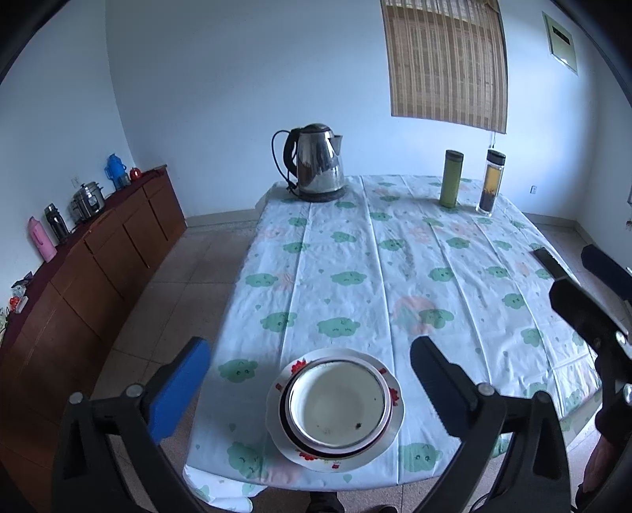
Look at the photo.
Going straight from the green flask at (x=450, y=177) to the white bowl at (x=336, y=406) covers 0.70 meters.
Comparing the white bowl at (x=336, y=406) and point (x=115, y=380), the smaller distance from the camera belongs to the white bowl at (x=336, y=406).
Between the cloud-print tablecloth at (x=355, y=257) and the steel kettle at (x=318, y=166), the one closer to the camera is the cloud-print tablecloth.
